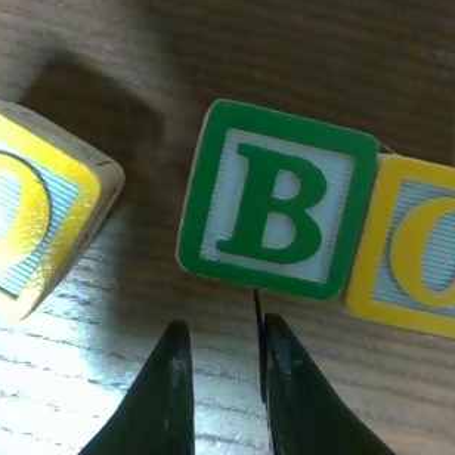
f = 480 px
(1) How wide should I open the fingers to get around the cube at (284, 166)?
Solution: approx. 3 centimetres
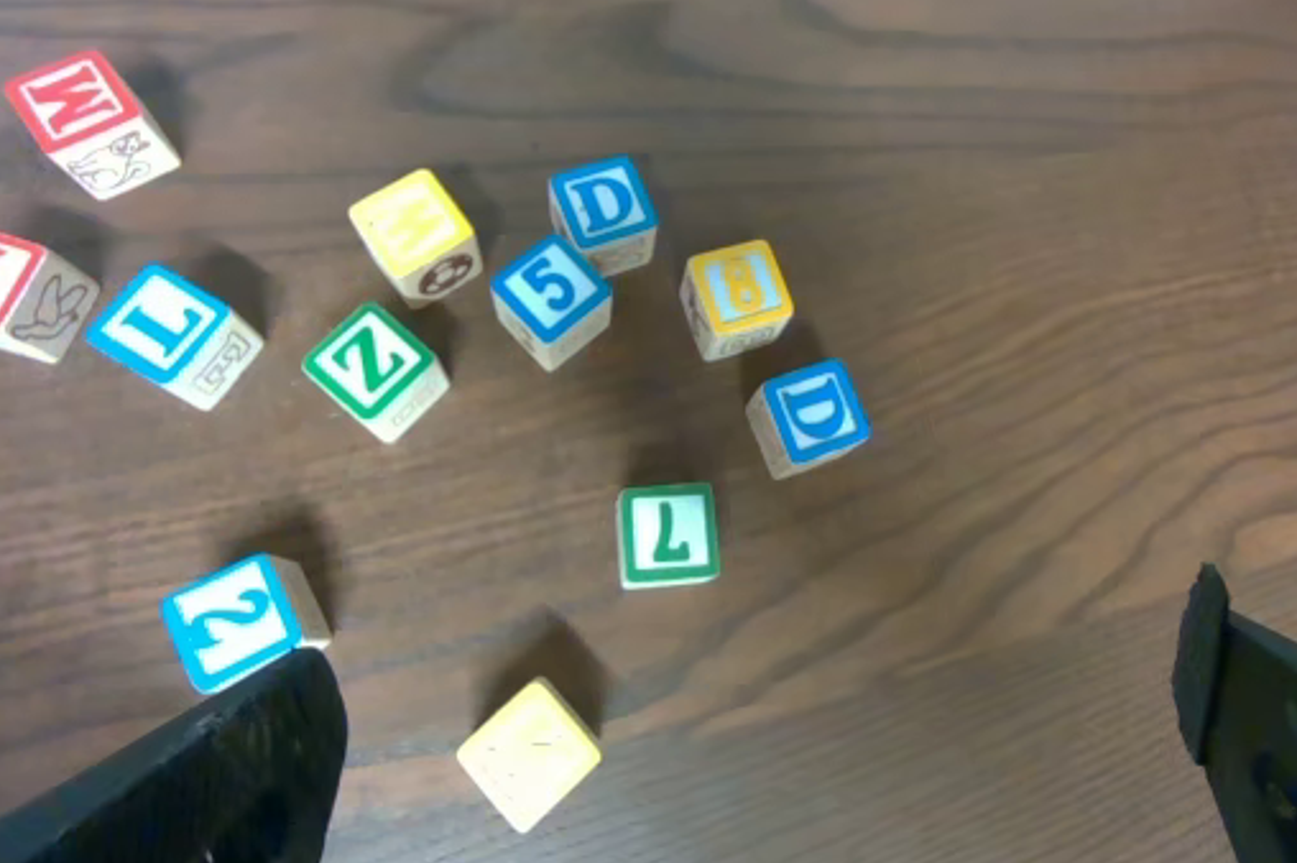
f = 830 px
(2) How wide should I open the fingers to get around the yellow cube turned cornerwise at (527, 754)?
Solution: approx. 3 centimetres
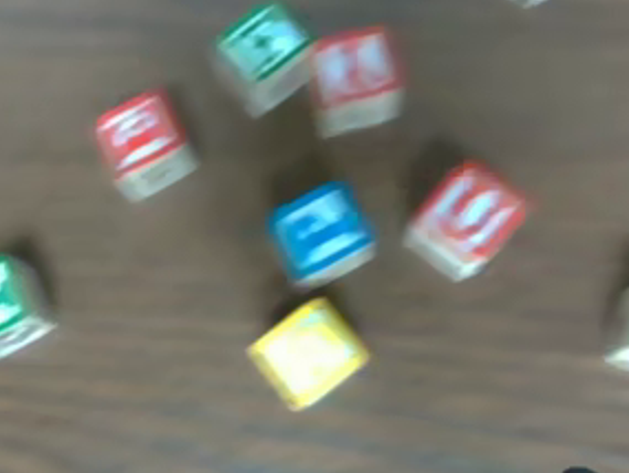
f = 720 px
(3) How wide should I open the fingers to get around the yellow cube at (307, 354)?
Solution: approx. 3 centimetres
